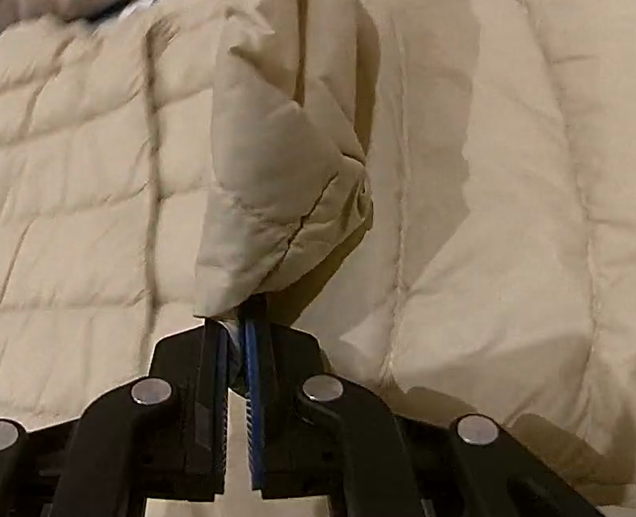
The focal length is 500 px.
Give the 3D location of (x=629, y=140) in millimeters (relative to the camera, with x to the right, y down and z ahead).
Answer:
(86, -27, 113)

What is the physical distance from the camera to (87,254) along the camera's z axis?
0.189 m

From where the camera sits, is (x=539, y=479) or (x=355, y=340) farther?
(x=355, y=340)

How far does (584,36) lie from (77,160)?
0.213 m

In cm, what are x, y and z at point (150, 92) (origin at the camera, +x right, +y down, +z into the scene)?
(-7.3, -7.2, 19.8)

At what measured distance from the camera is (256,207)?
4.15 inches

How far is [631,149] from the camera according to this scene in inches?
4.41

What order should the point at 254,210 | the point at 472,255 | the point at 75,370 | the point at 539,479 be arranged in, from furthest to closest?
the point at 75,370 > the point at 472,255 > the point at 254,210 > the point at 539,479

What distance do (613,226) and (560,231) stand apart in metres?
0.015

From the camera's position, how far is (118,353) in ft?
0.556

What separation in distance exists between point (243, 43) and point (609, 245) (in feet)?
0.330

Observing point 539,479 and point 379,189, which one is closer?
point 539,479

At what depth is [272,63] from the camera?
0.096m

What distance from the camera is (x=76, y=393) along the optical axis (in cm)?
16.8

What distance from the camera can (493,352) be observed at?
11.9cm

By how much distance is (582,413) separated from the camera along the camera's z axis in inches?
4.16

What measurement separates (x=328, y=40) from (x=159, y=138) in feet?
0.364

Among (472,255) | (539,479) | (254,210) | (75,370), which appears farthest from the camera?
(75,370)

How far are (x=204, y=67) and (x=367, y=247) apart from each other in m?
0.110

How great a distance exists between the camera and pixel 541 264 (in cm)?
11.8

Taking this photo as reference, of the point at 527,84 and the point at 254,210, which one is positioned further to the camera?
the point at 527,84

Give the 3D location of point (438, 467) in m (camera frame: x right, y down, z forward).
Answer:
(0.021, 0.036, 0.077)

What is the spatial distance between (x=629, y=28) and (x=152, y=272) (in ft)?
0.607
